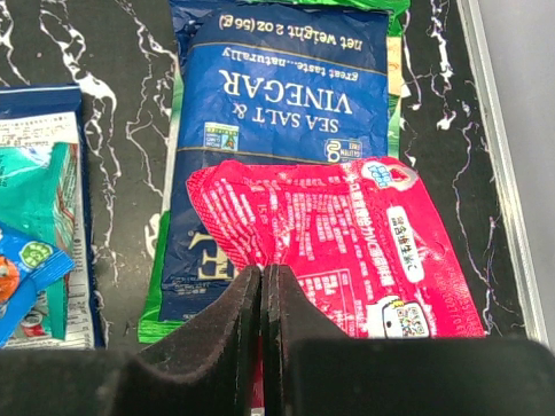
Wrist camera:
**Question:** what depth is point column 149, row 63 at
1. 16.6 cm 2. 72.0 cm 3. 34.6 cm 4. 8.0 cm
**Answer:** 3

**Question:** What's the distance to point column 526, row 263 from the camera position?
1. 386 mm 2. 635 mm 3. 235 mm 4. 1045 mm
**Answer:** 1

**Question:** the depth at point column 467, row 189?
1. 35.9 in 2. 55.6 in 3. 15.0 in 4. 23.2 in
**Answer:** 3

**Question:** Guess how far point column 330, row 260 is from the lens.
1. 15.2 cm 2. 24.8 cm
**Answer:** 1

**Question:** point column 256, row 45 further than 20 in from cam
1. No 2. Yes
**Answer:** 1

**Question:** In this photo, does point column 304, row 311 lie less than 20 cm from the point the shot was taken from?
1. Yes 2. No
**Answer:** 1

